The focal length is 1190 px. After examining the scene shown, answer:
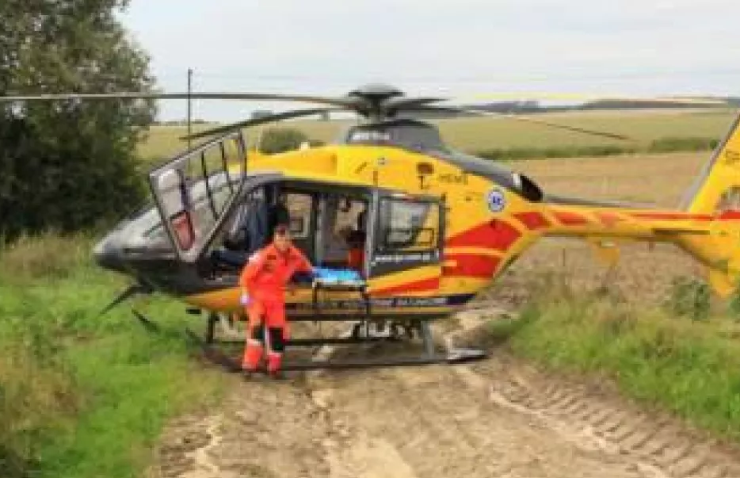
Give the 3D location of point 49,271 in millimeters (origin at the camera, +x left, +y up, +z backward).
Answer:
(6042, -612, -22381)

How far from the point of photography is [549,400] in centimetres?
1108

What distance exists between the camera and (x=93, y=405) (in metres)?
10.4

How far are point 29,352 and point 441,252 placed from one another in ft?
16.7

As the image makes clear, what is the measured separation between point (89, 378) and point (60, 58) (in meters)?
14.8

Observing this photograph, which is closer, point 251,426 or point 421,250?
point 251,426

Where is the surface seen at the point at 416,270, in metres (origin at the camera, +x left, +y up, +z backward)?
(-0.53, -0.36, -13.65)

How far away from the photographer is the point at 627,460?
29.5 feet

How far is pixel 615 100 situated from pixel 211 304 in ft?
15.8

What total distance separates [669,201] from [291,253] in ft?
77.7

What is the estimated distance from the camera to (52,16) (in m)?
26.0

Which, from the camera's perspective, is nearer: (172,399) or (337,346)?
(172,399)

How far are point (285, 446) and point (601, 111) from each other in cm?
588

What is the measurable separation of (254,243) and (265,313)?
3.44 ft

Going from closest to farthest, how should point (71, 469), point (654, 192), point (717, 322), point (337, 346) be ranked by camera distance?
1. point (71, 469)
2. point (717, 322)
3. point (337, 346)
4. point (654, 192)

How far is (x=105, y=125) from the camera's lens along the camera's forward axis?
86.4ft

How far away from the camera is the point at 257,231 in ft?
43.2

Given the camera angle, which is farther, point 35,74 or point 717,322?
point 35,74

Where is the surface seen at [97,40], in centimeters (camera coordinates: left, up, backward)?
(591, 430, -2568)

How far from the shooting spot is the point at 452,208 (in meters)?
14.0

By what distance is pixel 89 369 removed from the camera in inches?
473

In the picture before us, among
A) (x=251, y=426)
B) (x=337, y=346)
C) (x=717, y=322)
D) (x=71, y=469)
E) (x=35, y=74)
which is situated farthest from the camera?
(x=35, y=74)

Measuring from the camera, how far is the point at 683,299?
45.2 feet
